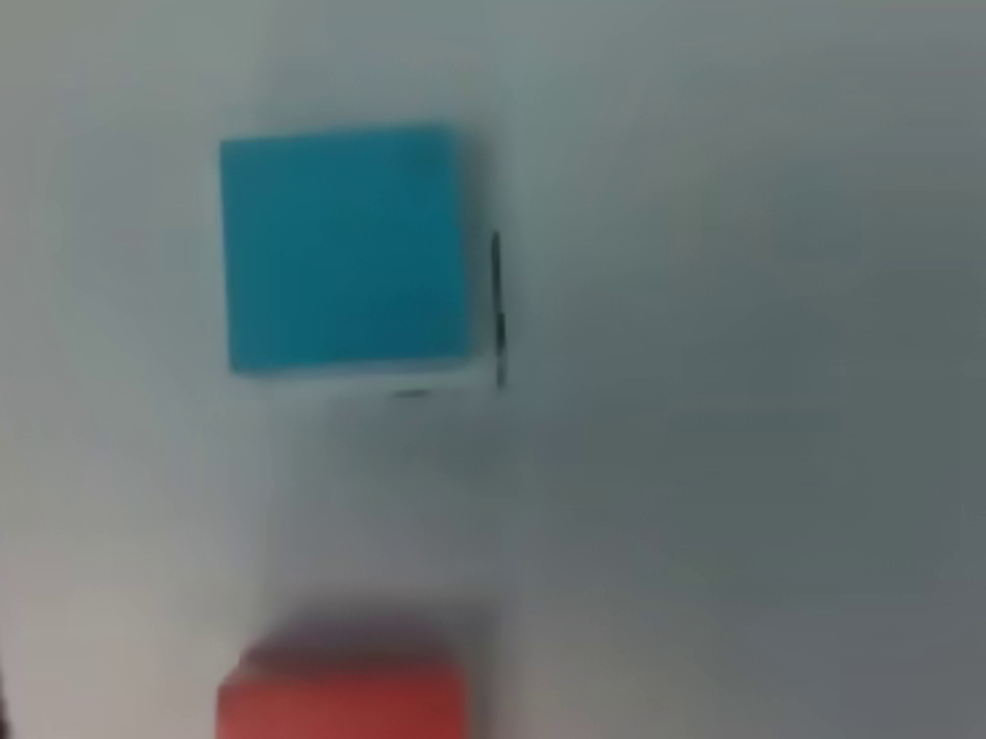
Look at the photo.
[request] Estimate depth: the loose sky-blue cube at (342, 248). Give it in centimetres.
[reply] 27.1 cm
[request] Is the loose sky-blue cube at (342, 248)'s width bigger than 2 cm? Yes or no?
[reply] yes
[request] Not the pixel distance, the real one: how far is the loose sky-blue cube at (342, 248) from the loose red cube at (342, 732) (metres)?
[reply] 0.076 m
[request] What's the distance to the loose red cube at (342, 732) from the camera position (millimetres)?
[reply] 257 mm
